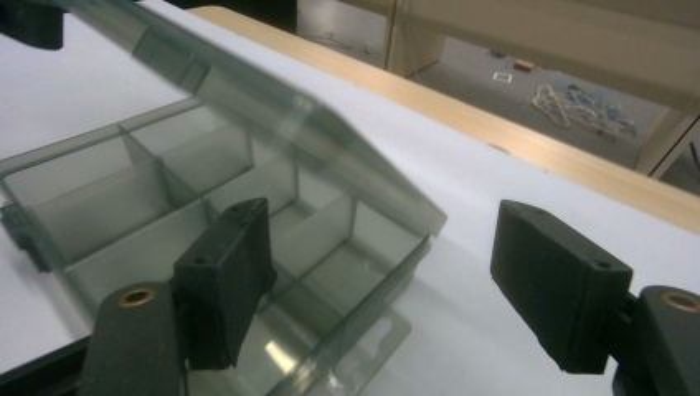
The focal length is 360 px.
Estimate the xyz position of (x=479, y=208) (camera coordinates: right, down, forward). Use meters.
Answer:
(0.092, 0.007, 0.252)

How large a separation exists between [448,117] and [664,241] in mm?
213

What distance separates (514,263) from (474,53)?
247.4cm

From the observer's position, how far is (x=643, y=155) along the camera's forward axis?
1.467 meters

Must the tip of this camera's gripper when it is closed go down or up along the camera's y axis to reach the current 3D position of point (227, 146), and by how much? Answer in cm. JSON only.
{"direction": "up", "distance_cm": 4.3}

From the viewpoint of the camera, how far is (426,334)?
0.594 feet

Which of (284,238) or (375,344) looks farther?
(284,238)

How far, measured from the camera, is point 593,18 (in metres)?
1.195

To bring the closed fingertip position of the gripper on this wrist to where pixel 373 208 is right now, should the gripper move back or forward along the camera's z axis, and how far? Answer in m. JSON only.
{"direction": "forward", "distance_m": 0.082}

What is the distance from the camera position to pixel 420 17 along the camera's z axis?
5.190 feet

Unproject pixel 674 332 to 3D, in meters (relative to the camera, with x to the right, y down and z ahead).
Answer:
(0.049, 0.020, 0.053)

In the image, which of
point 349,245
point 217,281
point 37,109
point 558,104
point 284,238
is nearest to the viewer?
point 217,281

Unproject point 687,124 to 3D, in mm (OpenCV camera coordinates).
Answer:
(1114, -246, 1171)

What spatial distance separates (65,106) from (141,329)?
347mm

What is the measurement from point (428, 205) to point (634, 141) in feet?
6.155

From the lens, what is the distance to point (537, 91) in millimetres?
1926

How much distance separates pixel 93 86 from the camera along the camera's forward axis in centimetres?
33.6

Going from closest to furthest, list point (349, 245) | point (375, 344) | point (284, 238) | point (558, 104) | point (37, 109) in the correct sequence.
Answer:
point (375, 344) < point (284, 238) < point (349, 245) < point (37, 109) < point (558, 104)

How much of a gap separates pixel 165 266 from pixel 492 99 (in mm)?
1920

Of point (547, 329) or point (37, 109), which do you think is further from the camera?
point (37, 109)

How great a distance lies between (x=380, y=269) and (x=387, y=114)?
0.179 m

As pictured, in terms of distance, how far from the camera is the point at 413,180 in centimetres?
27.0

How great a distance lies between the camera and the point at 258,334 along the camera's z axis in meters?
0.172

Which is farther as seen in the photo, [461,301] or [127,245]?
[461,301]

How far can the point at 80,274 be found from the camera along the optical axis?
0.482 feet

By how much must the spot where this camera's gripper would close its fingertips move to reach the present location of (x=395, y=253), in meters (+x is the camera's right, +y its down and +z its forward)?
(0.019, 0.024, 0.100)

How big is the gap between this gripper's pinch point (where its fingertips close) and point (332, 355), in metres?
0.055
